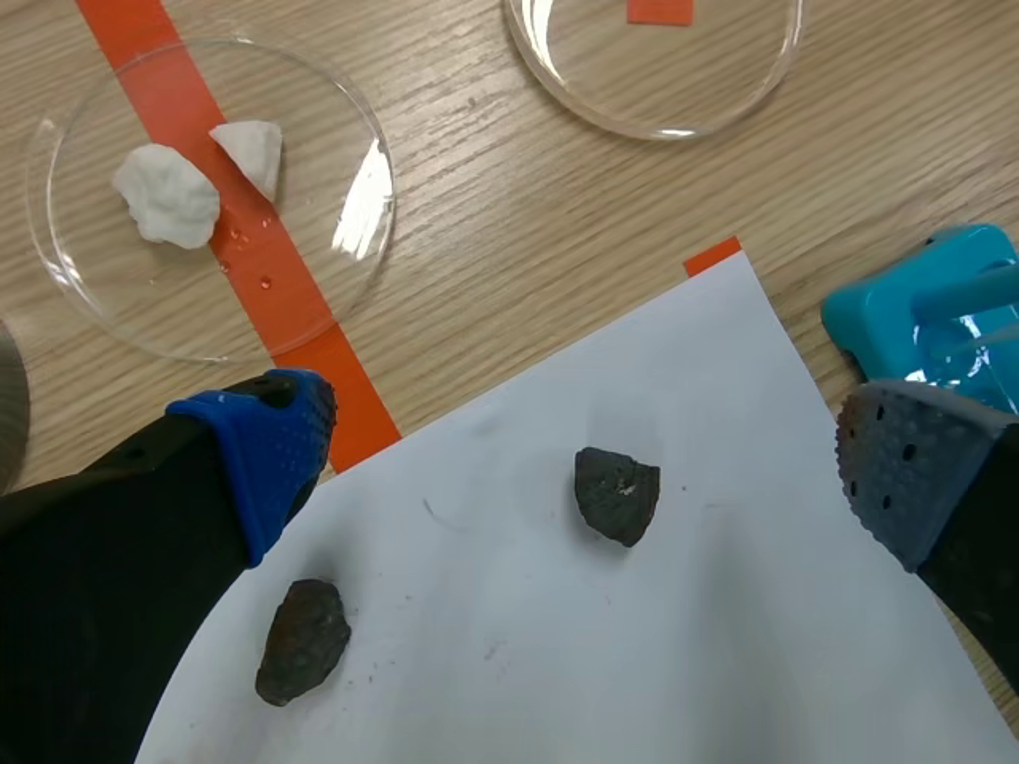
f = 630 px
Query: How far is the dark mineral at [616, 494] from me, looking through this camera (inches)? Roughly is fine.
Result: 6 inches.
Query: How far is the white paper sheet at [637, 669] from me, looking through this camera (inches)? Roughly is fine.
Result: 7 inches.
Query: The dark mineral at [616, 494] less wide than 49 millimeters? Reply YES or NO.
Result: YES.
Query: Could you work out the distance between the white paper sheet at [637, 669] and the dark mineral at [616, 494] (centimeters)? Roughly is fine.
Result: 5 centimeters.
